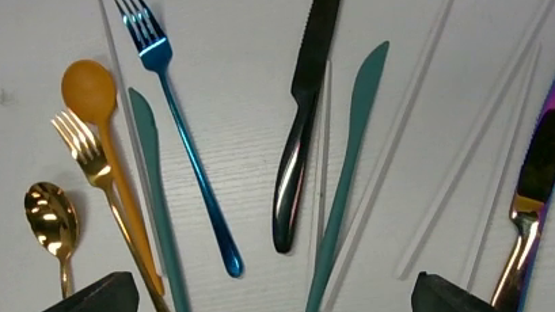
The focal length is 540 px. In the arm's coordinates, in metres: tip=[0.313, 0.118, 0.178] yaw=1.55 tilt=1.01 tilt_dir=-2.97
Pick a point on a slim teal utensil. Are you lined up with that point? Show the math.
Slim teal utensil: at (367, 80)
Going straight down, the gripper lands at: (362, 281)
Gap right in the picture ≈ 0.005 m
Gap up in the picture ≈ 0.123 m
Picture right, in the arm's axes = (cos(yaw), sin(yaw)) = (cos(1.55), sin(1.55)) = (0.021, 1.000)
Picture up, in the arm's axes = (-sin(yaw), cos(yaw)) = (-1.000, 0.021)
Move = gap right · picture right + gap up · picture up = 0.005 · (0.021, 1.000) + 0.123 · (-1.000, 0.021) = (-0.123, 0.008) m
Goal = tip + move = (0.313, 0.118) + (-0.123, 0.008) = (0.190, 0.126) m
Length of the move = √((-0.123)² + 0.008²) = 0.123 m
Lined up (within 0.02 m)? 0.123 ≥ 0.02, so no
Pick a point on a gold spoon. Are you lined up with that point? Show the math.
Gold spoon: at (50, 212)
Going straight down, the gripper lands at: (362, 281)
Gap right in the picture ≈ -0.209 m
Gap up in the picture ≈ 0.047 m
Picture right, in the arm's axes = (cos(yaw), sin(yaw)) = (cos(1.55), sin(1.55)) = (0.021, 1.000)
Picture up, in the arm's axes = (-sin(yaw), cos(yaw)) = (-1.000, 0.021)
Move = gap right · picture right + gap up · picture up = -0.209 · (0.021, 1.000) + 0.047 · (-1.000, 0.021) = (-0.051, -0.208) m
Goal = tip + move = (0.313, 0.118) + (-0.051, -0.208) = (0.262, -0.090) m
Length of the move = √((-0.051)² + (-0.208)²) = 0.214 m
Lined up (within 0.02 m)? 0.214 ≥ 0.02, so no
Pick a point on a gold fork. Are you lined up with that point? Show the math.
Gold fork: at (83, 145)
Going straight down, the gripper lands at: (362, 281)
Gap right in the picture ≈ -0.196 m
Gap up in the picture ≈ 0.096 m
Picture right, in the arm's axes = (cos(yaw), sin(yaw)) = (cos(1.55), sin(1.55)) = (0.021, 1.000)
Picture up, in the arm's axes = (-sin(yaw), cos(yaw)) = (-1.000, 0.021)
Move = gap right · picture right + gap up · picture up = -0.196 · (0.021, 1.000) + 0.096 · (-1.000, 0.021) = (-0.100, -0.194) m
Goal = tip + move = (0.313, 0.118) + (-0.100, -0.194) = (0.213, -0.076) m
Length of the move = √((-0.100)² + (-0.194)²) = 0.218 m
Lined up (within 0.02 m)? 0.218 ≥ 0.02, so no
